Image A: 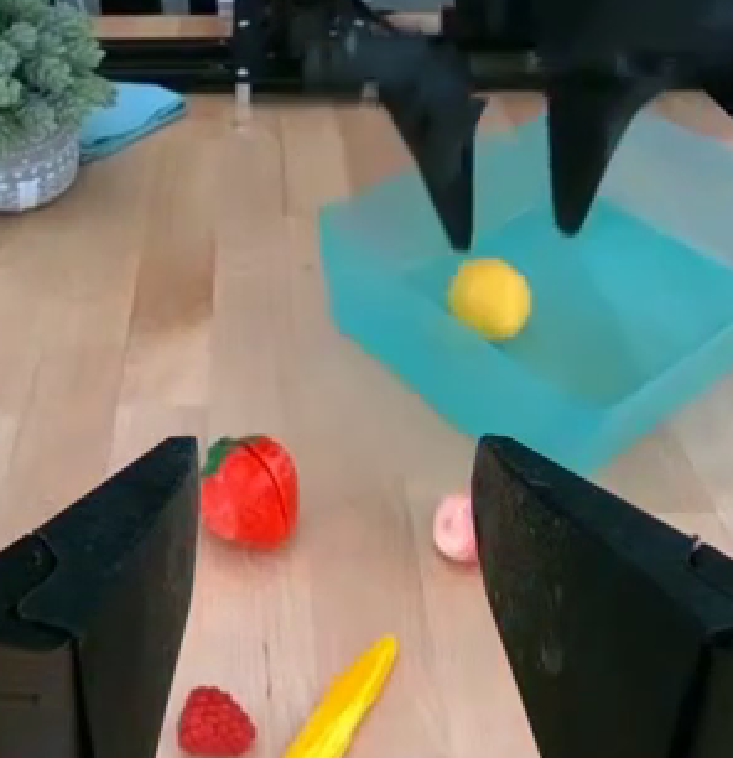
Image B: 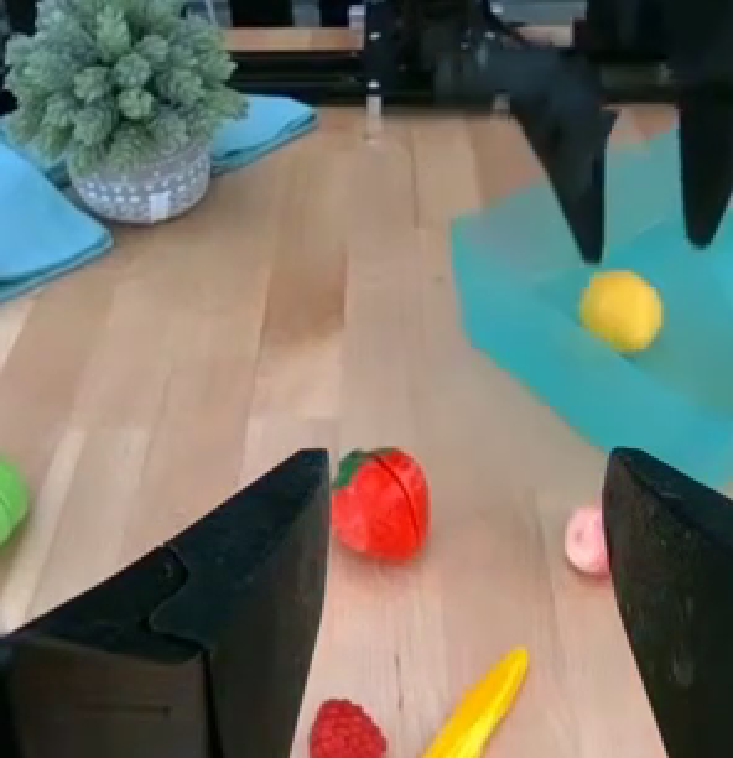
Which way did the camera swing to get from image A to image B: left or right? left
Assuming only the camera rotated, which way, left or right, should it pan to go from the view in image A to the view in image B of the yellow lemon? left
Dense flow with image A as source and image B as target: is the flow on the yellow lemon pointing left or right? right
